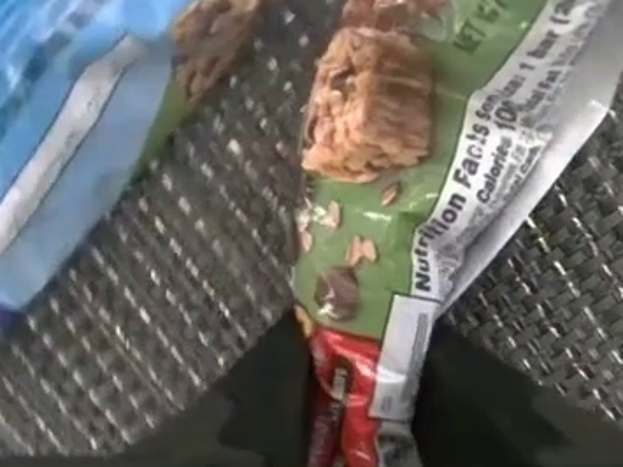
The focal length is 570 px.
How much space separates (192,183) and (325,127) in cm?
4.0

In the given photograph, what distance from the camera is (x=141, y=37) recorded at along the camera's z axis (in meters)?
0.086

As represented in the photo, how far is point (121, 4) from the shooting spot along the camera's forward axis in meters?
0.083

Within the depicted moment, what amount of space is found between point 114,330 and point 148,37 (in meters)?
0.065

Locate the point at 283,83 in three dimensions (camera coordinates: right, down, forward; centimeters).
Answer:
(-0.5, -2.8, 10.7)

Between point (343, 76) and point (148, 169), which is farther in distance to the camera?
point (148, 169)

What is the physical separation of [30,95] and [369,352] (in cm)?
6.4

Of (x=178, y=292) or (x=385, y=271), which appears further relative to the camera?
(x=178, y=292)

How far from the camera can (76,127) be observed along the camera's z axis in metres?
0.090

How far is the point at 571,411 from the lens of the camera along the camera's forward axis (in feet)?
0.217

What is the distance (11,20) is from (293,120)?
0.049m

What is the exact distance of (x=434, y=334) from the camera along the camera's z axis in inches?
3.61

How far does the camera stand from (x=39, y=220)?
0.096m

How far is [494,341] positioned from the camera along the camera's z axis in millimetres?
115

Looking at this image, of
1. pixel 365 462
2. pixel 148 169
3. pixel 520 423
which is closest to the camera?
pixel 520 423

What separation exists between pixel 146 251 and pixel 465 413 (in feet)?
0.232

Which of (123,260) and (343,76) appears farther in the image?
(123,260)

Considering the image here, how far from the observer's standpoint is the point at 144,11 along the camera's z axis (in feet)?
0.275

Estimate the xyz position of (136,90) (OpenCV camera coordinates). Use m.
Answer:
(-0.028, -0.023, 0.091)

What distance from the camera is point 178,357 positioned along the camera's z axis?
4.82 inches

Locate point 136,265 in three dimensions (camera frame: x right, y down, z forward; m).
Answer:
(-0.037, 0.007, 0.119)

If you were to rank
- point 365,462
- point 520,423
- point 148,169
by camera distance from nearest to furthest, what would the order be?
point 520,423, point 365,462, point 148,169
